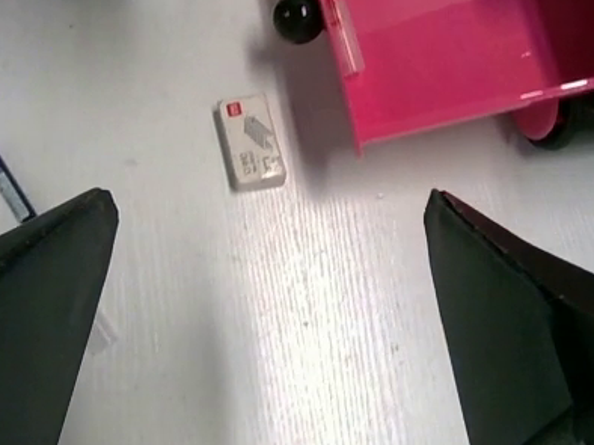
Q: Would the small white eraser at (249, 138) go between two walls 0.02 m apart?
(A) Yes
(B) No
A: B
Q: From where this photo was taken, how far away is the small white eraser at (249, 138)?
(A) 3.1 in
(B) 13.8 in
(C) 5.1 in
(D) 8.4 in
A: B
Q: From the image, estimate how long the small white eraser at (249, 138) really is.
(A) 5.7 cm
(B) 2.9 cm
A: A
